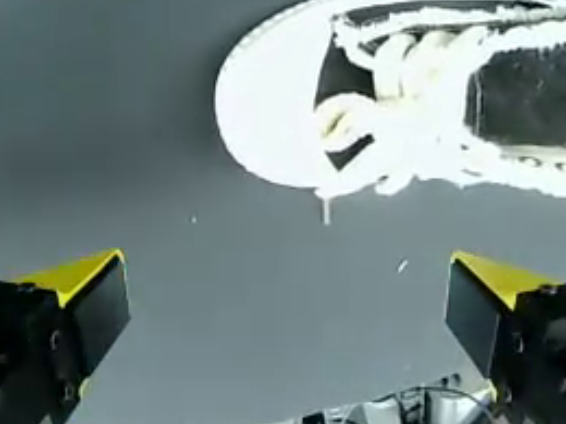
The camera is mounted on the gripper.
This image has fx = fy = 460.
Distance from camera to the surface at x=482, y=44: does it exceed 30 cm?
no
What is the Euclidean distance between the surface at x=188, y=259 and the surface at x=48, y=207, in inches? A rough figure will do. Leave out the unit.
4
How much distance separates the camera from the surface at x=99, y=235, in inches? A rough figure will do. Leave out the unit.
11
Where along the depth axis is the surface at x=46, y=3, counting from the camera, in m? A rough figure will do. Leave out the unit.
0.22
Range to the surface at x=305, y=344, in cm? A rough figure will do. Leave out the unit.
32
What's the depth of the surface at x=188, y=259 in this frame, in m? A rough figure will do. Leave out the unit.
0.28
